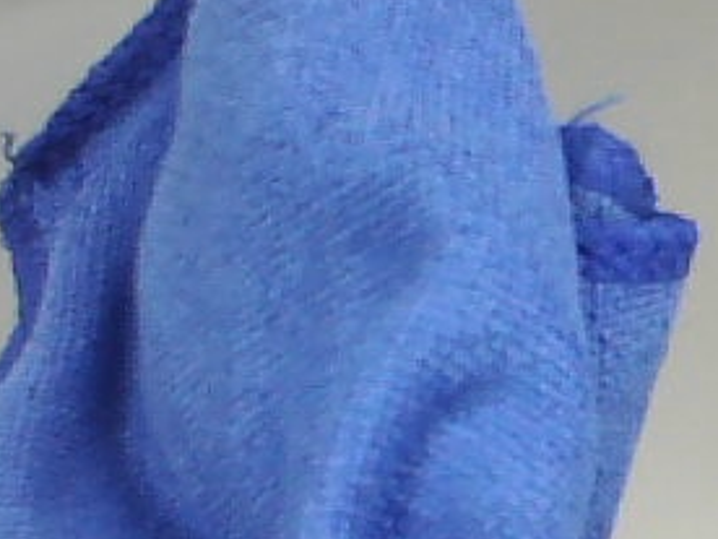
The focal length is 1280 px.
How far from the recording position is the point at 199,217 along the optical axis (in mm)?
124

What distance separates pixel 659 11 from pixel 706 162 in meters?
0.206

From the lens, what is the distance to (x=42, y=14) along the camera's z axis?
1.406 metres

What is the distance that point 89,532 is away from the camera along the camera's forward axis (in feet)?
0.422

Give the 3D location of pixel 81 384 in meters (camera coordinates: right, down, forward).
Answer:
(-0.029, 0.012, 0.136)

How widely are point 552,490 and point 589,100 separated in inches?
51.26

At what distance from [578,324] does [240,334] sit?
3.1 cm

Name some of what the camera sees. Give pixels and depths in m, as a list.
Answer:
- blue cloth (331, 287): 0.111 m

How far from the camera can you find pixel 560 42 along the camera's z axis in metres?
1.406

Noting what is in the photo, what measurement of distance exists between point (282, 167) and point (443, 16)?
0.021m

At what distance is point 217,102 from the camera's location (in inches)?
4.84

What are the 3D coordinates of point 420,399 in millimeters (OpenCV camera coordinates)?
(5, 10, 98)

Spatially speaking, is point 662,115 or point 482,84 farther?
point 662,115

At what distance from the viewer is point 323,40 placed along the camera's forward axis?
0.117m

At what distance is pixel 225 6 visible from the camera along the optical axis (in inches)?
4.93

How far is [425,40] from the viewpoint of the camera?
0.119 m

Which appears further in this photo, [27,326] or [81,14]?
[81,14]

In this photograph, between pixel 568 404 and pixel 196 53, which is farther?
pixel 196 53
